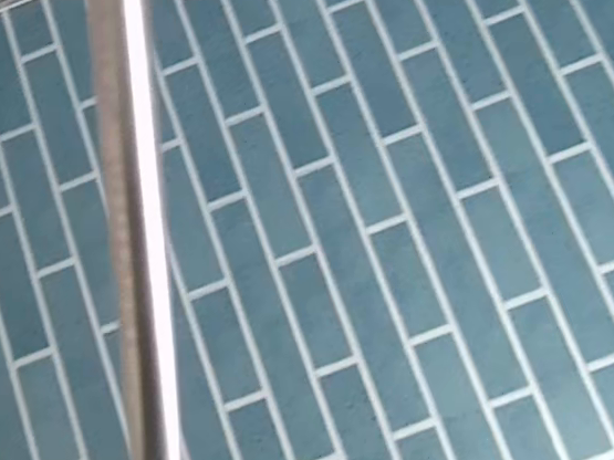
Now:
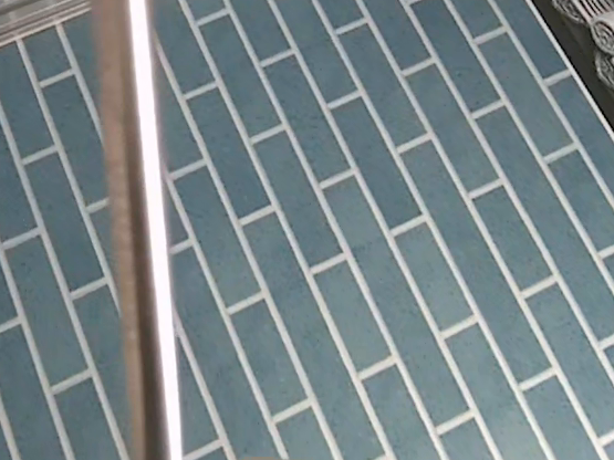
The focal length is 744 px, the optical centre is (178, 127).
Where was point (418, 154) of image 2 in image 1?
[585, 76]
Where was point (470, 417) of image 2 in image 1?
out of view
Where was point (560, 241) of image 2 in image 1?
out of view
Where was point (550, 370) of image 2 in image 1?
out of view
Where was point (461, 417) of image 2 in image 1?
out of view
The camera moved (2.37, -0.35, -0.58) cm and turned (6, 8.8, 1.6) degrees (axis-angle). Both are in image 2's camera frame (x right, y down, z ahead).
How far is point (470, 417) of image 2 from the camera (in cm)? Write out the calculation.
In image 1: out of view, so can't triangulate
Depth ≈ 63.3 cm
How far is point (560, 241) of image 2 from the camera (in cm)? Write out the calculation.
In image 1: out of view, so can't triangulate
Depth ≈ 68.0 cm
